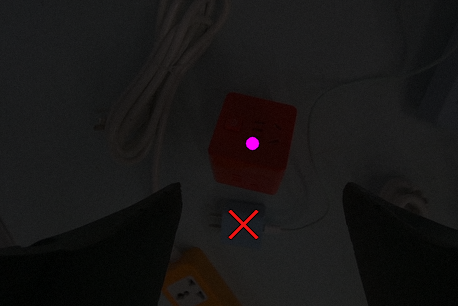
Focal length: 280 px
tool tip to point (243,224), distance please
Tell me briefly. Around 5.3 inches to point (243,224).
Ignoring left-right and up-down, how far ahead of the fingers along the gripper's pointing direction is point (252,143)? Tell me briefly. Roughly 2.2 inches ahead of the tips.
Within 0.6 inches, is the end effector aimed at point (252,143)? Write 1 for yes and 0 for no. 0
